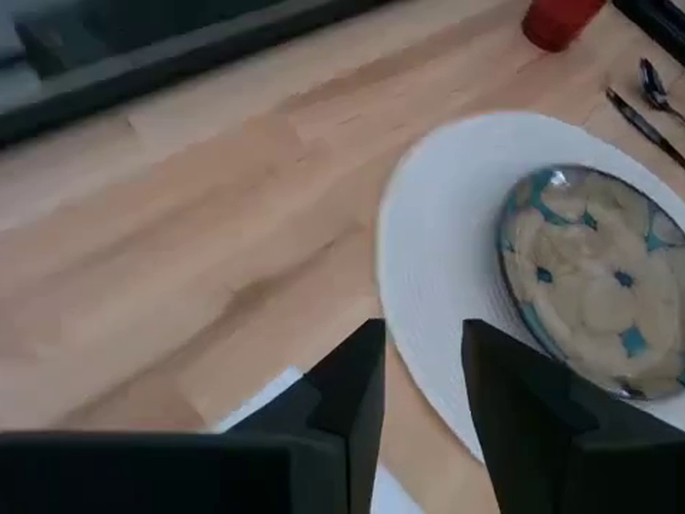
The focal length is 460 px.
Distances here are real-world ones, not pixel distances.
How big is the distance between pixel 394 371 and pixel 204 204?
0.18 m

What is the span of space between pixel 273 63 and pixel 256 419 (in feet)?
1.36

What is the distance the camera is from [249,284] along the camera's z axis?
328 millimetres

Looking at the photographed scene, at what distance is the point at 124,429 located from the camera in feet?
0.90

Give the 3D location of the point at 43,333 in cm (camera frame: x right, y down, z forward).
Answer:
(-17.7, 4.5, 28.9)

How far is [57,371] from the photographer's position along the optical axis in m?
0.28

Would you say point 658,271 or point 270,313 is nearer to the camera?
point 270,313

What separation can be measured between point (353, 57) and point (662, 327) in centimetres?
37.8

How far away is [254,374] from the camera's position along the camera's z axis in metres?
0.30

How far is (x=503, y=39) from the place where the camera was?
0.53 m

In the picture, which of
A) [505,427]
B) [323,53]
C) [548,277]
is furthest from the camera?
[323,53]

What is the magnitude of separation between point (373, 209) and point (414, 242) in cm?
4.3

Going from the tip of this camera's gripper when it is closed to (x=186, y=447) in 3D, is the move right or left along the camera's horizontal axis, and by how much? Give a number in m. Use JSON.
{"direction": "left", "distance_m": 0.031}

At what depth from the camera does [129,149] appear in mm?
357

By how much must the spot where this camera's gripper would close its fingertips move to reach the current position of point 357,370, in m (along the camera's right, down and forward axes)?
(-0.017, -0.001, -0.031)

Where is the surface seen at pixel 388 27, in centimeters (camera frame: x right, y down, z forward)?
(5.0, -24.2, 48.6)

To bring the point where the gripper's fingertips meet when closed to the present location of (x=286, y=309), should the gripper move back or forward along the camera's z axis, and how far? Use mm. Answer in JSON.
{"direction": "forward", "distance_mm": 218}

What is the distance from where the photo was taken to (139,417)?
0.913ft

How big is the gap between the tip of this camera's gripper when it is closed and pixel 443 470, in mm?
230

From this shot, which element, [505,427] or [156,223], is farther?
[156,223]

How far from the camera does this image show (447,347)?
335mm

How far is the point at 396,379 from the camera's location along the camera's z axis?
0.32m

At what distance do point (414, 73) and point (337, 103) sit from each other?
9.8 centimetres

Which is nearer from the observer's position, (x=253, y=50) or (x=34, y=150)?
(x=34, y=150)

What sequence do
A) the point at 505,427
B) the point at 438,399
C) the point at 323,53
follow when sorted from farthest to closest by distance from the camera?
the point at 323,53, the point at 438,399, the point at 505,427

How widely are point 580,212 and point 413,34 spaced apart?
0.26 metres

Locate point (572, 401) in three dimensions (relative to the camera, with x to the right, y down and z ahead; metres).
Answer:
(0.033, 0.021, 0.063)
